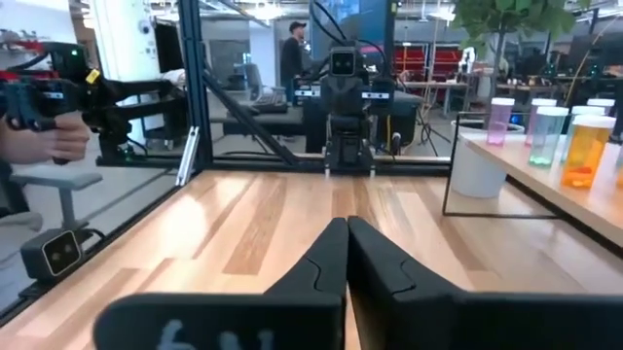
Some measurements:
Input: the spot at 306,235 or the spot at 202,160 nearer to camera
Output: The spot at 306,235
Input: Can you tell if the spot at 161,226 is more than 30 cm away from the camera? (yes/no)
Output: Yes
Input: Let me know the depth of the spot at 311,116.
Output: 115.6 cm
Input: Answer this for the image: the spot at 389,245 closer to the camera than the spot at 483,250? (yes/no)
Output: Yes
Input: Checking: how far is the spot at 162,190 from my camera right now?
Output: 62.2 cm
